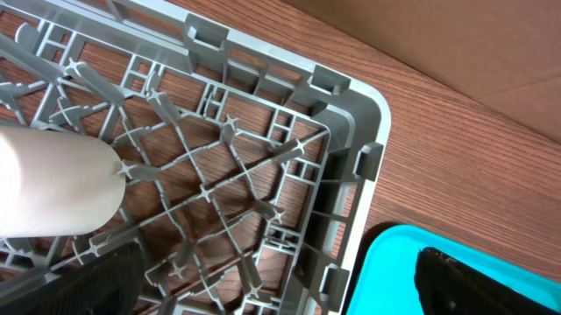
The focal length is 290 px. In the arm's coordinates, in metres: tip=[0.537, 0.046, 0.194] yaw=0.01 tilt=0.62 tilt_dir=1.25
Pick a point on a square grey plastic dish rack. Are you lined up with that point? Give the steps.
Square grey plastic dish rack: pixel (347, 117)
Going straight down, the gripper lands at: (235, 215)
Gap right in the picture: about 0.092 m
Gap up in the picture: about 0.090 m
Picture right, in the arm's axes = (cos(yaw), sin(yaw)) = (cos(0.01), sin(0.01)) = (1.000, 0.010)
Picture up, in the arm's axes = (-sin(yaw), cos(yaw)) = (-0.010, 1.000)
Move = gap right * picture right + gap up * picture up = 0.092 * (1.000, 0.010) + 0.090 * (-0.010, 1.000) = (0.091, 0.091) m
Target = tip + move = (0.537, 0.046) + (0.091, 0.091) = (0.628, 0.137) m
Length of the move = sqrt(0.091^2 + 0.091^2) = 0.129 m
Lined up (within 0.02 m)? 0.129 >= 0.02, so no
